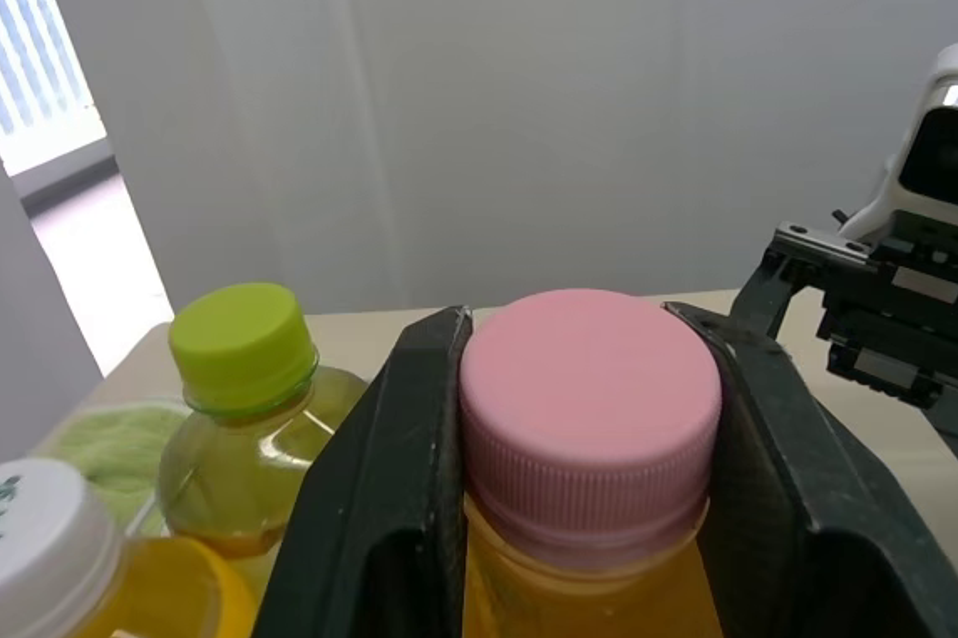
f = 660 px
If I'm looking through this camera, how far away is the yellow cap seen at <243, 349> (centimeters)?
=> 13.5 cm
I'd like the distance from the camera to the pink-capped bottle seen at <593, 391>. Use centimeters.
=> 7.5 cm
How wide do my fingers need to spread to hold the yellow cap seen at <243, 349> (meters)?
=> 0.027 m
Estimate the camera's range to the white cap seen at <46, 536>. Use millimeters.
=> 101 mm
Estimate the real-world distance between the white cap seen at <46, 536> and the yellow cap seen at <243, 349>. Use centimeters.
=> 4.6 cm
